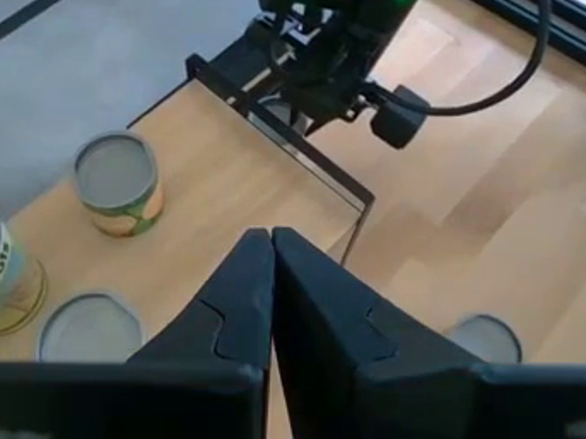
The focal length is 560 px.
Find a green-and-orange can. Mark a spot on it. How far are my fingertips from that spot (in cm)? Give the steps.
Where the fingertips would meet: pixel (264, 253), depth ≈ 11.0 cm
Green-and-orange can: pixel (118, 187), depth ≈ 40.6 cm
Forward = object depth − fingertip depth = 40.6 − 11.0 = 29.6 cm
Right of the fingertips ≈ -8.0 cm
Down from the fingertips ≈ 0.3 cm
Distance = √(forward² + right² + down²) = √(29.6² + (-8.0)² + 0.3²) = 30.7 cm
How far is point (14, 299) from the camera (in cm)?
37.9
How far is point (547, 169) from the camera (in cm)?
62.3
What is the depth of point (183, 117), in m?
0.499
